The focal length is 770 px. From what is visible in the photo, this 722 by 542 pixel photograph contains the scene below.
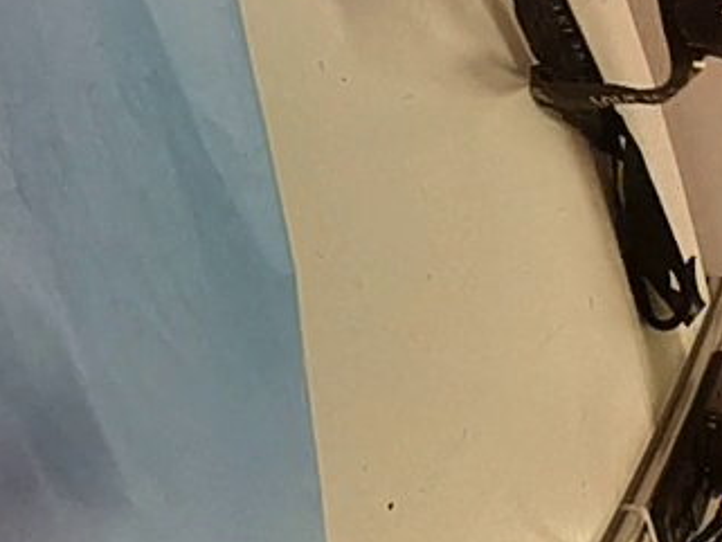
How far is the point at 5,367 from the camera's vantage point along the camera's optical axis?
0.19 metres

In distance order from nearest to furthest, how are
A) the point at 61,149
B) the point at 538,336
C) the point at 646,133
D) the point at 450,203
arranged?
the point at 61,149, the point at 450,203, the point at 538,336, the point at 646,133

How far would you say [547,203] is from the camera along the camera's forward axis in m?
0.41

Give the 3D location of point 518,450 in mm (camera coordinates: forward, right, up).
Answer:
(369, 78, -90)

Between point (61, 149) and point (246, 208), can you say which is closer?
point (61, 149)

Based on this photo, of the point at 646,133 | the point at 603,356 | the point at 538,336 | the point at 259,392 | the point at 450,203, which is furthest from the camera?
the point at 646,133

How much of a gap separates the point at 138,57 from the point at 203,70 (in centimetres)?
2.6

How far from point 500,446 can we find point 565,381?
0.246 feet

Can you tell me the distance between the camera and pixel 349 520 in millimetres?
278

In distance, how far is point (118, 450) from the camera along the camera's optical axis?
0.687 ft

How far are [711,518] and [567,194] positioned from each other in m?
0.30

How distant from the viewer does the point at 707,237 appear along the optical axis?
2.126 ft

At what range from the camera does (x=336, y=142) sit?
0.29 m

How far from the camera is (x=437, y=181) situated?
0.34 metres

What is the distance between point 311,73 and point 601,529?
327 mm

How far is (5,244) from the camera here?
189 mm

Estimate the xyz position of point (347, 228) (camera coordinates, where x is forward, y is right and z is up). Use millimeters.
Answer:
(290, -5, 16)

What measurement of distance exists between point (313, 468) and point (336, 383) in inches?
1.29

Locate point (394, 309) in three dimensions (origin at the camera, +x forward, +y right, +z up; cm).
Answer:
(30.8, 1.4, -1.5)

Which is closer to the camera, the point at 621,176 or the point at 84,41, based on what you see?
the point at 84,41

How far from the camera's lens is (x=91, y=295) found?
208 mm

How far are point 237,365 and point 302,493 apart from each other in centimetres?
5.4

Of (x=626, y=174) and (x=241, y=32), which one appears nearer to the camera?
(x=241, y=32)
